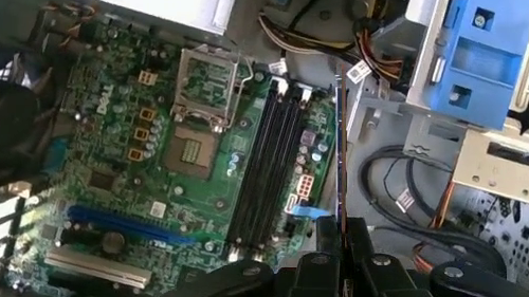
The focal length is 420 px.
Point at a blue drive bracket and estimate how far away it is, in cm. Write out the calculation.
Pixel: (489, 21)
Endpoints: (444, 34), (523, 57)
Size in the image = √((523 - 444)² + (57 - 34)²) = 82 px
True size ≈ 4.4 cm
Distance = focal length × true size / size in the image = 420 × 4.4 / 82 = 22.5 cm
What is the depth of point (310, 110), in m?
0.37
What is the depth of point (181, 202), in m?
0.37
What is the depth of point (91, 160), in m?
0.36
